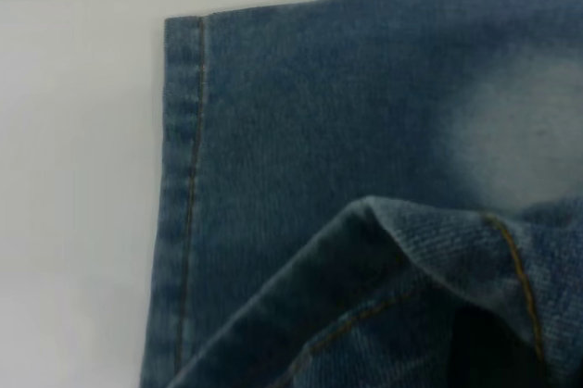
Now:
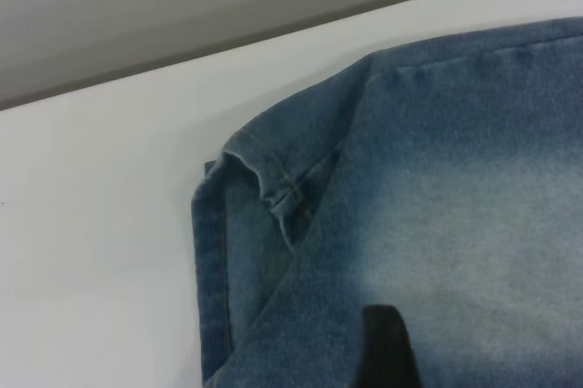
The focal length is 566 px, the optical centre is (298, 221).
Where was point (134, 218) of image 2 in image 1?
[65, 81]
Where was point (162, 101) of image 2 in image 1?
out of view
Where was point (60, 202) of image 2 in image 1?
out of view
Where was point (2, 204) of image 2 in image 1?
out of view
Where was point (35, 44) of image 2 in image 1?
out of view
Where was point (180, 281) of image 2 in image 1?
[116, 168]
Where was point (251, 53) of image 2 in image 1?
out of view
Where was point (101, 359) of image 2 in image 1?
[0, 252]
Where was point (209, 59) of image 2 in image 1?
out of view
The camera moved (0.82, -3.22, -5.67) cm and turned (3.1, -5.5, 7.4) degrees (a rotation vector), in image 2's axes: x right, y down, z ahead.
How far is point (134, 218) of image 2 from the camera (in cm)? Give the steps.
In image 1: (65, 81)
Lens distortion: small
Without the rotation = (65, 81) rotated by (-3.1, 5.5, -7.4) degrees = (115, 144)
Shift in y = 144 - 218 = -74 px
Pixels from centre = 144 - 221 = -77 px
Depth = (focal length × move down - pixels from centre × move ahead) / shift = (566 × (-3.22) - (-77) × (-5.67)) / (-74) = (-1822.52 - 436.59) / (-74) = -2259.11 / (-74) = 30.5 cm
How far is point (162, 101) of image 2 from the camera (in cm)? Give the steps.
In image 1: out of view, so can't triangulate
Depth by eye ≈ 32.4 cm
